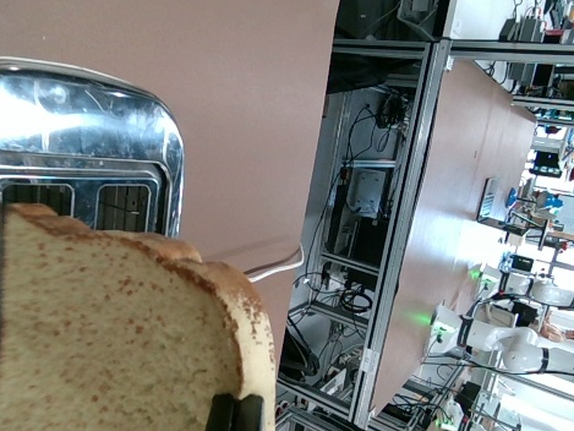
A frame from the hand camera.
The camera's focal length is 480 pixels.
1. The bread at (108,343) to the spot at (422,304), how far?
1700mm
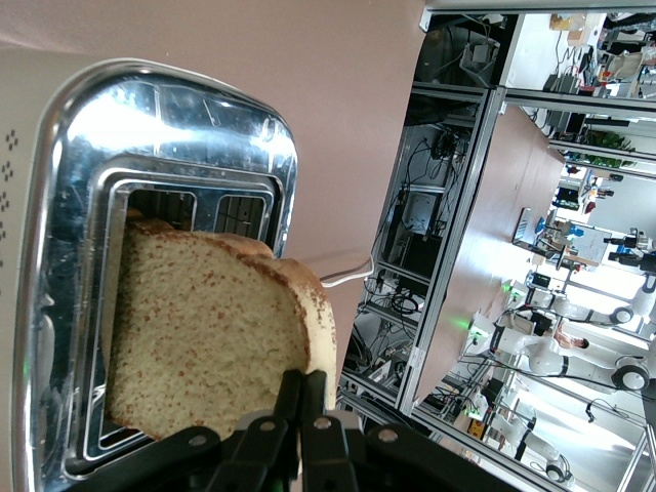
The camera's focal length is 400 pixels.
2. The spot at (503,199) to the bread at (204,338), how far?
1723mm
